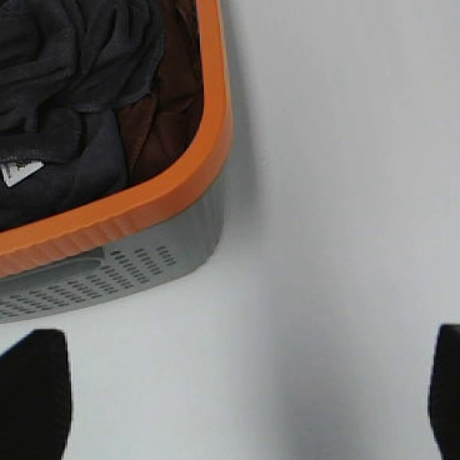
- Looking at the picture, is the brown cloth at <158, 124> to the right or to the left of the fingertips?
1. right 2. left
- 2. left
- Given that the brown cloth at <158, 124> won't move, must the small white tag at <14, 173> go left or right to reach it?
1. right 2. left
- 1. right
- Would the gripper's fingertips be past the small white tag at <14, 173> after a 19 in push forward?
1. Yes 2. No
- 1. Yes
